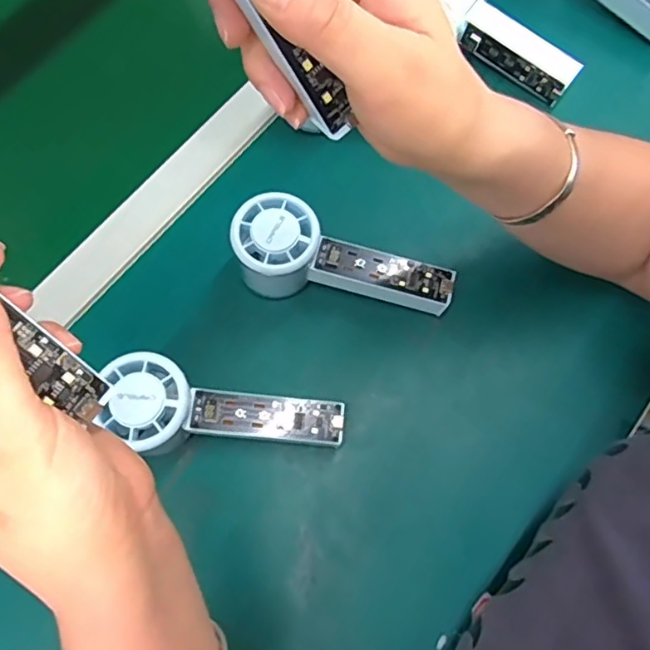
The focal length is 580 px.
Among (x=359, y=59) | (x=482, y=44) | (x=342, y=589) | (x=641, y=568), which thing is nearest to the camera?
(x=359, y=59)

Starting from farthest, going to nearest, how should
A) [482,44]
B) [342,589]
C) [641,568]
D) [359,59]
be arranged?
[482,44], [342,589], [641,568], [359,59]

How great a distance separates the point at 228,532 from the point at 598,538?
0.222 m

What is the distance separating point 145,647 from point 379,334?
245mm

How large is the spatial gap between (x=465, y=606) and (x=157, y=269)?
290 millimetres

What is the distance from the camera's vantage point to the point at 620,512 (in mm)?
268

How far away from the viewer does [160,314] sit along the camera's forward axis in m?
0.390

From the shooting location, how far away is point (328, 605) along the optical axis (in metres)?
0.368

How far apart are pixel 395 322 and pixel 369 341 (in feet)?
0.078

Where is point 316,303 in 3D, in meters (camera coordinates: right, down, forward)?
(-0.006, -0.015, 0.410)

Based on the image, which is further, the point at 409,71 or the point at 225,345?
the point at 225,345

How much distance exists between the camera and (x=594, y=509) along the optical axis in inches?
10.97

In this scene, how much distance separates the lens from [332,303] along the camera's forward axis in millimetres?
411

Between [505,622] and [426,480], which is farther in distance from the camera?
[426,480]

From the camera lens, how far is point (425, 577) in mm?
371

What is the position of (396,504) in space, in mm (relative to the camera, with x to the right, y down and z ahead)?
(46, 116, 384)

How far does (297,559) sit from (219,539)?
5.2 cm

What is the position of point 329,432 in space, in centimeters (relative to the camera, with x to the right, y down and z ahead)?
(0.3, 6.6, 36.6)

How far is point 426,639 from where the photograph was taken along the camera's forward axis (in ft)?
1.184

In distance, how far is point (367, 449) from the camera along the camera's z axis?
39.2cm

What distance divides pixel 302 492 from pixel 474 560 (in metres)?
0.115

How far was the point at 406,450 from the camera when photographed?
0.391 m

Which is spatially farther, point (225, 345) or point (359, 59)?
point (225, 345)
